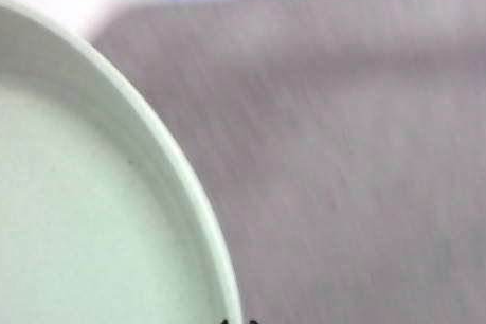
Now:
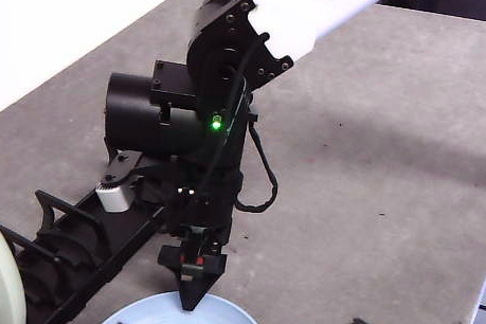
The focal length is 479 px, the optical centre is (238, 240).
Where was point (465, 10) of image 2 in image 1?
out of view
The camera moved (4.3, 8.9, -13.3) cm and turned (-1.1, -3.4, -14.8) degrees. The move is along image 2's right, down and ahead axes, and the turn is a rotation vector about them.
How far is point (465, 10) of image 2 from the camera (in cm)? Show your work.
In image 1: out of view, so can't triangulate
Estimated depth ≈ 143.8 cm
